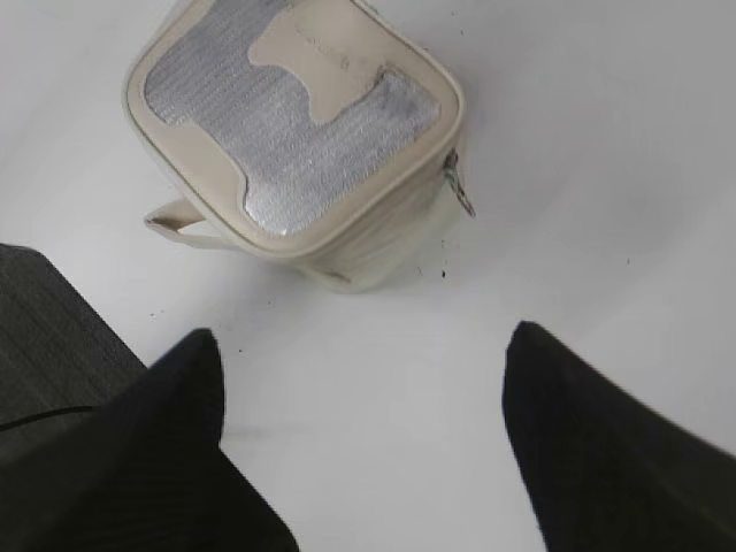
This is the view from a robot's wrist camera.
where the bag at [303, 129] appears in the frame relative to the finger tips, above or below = above
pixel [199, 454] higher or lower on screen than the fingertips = lower
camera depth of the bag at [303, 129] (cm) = 27.7
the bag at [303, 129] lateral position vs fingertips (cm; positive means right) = -2.7
